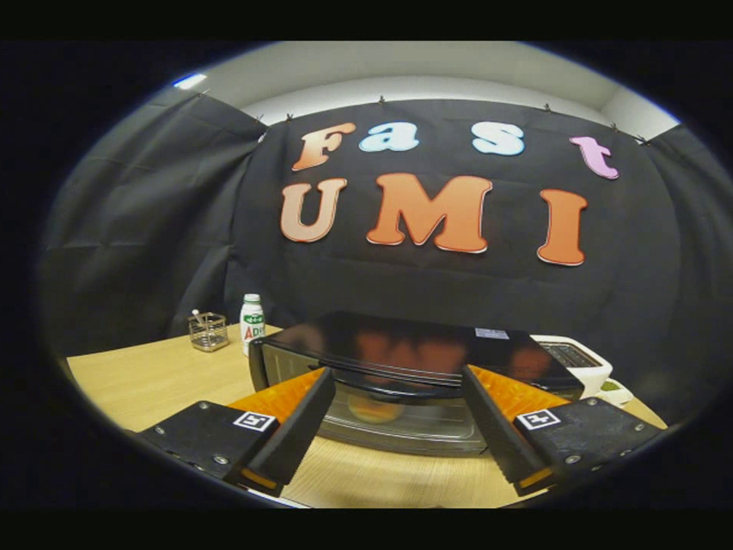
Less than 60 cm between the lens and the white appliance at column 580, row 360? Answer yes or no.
Yes
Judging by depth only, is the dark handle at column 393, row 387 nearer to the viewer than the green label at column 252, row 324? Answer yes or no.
Yes
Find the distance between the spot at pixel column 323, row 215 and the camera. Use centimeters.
About 86.7 cm
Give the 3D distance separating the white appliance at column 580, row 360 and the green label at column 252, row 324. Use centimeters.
About 64.1 cm
